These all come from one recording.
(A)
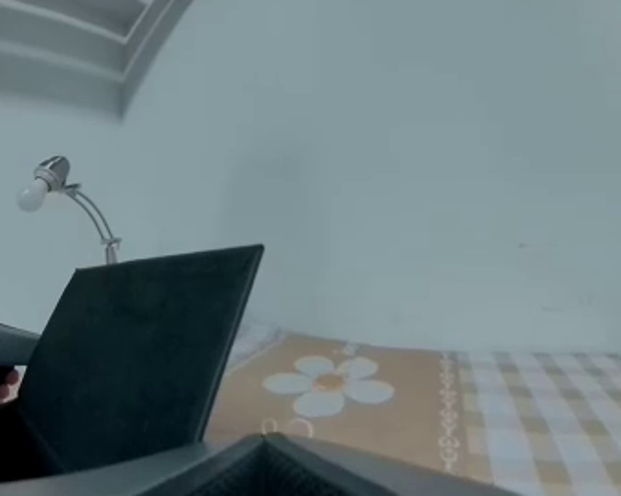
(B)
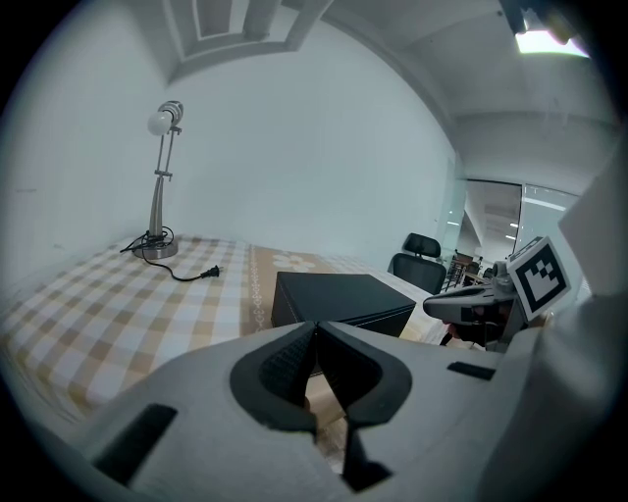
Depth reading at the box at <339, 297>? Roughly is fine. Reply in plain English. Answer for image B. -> 18 cm from the camera.
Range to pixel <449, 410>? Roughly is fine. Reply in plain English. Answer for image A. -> Pixel <449, 410> sits about 27 cm away.
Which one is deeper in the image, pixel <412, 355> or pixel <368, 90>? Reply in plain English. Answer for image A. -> The more distant is pixel <368, 90>.
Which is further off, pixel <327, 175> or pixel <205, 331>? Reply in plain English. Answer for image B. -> Pixel <327, 175>, by depth.
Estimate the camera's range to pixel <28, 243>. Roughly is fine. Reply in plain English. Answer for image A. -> Close to 50 cm.
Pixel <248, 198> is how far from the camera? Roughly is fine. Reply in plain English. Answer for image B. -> Looks like 59 cm.
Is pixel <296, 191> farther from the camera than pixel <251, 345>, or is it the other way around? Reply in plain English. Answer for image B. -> I'd go with pixel <296, 191>.
